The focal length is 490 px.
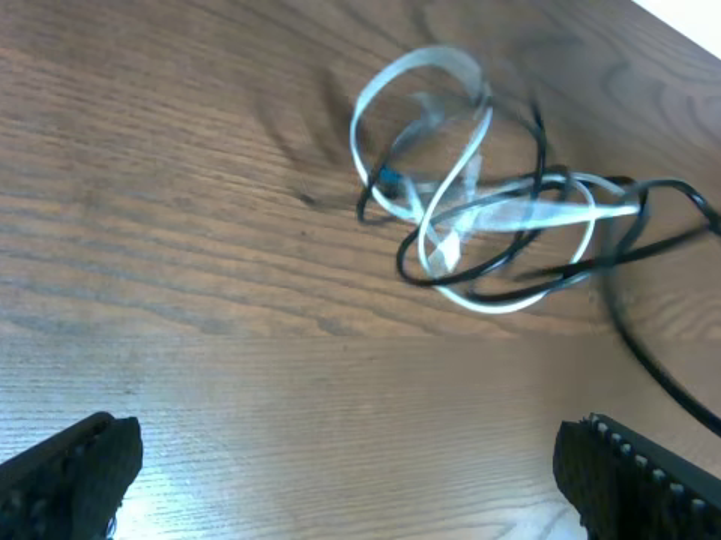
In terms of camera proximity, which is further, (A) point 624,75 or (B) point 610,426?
(A) point 624,75

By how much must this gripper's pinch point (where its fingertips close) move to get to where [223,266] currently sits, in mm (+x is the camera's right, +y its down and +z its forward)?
(-83, -36, 206)

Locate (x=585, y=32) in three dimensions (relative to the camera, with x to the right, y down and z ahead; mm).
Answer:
(217, -231, 473)

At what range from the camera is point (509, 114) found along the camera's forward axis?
426mm

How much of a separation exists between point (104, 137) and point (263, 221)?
10.1 centimetres

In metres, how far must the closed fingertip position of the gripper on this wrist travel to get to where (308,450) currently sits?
0.267

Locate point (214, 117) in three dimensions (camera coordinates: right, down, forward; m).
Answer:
(-0.089, -0.092, 0.292)

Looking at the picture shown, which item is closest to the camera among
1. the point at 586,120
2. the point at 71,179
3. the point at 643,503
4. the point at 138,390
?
the point at 643,503

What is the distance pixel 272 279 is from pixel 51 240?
0.415ft

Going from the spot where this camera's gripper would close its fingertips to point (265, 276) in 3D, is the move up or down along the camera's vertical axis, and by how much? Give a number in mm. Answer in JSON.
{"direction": "up", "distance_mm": 29}

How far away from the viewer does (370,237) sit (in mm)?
358

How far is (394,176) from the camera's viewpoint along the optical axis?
36.5 cm

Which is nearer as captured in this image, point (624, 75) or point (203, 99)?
point (203, 99)

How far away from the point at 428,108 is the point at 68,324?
11.30 inches

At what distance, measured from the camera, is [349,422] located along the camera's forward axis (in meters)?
0.359

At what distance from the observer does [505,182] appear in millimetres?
429

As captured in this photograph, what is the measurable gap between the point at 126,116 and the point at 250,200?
83 millimetres

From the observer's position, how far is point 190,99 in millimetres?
284

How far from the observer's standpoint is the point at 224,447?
31.0cm

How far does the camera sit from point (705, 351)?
0.652 metres

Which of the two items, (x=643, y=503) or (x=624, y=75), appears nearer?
(x=643, y=503)

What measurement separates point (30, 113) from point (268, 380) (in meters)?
0.203

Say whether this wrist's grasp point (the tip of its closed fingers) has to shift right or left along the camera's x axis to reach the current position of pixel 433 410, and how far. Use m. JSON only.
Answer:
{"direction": "right", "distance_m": 0.062}

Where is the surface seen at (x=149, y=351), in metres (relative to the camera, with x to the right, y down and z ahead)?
(-0.123, 0.048, 0.282)

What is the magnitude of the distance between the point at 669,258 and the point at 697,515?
0.612m

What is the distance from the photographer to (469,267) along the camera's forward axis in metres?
0.413

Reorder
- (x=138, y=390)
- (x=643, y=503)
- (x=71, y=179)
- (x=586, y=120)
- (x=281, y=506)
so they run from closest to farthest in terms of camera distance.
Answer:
(x=643, y=503), (x=71, y=179), (x=138, y=390), (x=281, y=506), (x=586, y=120)
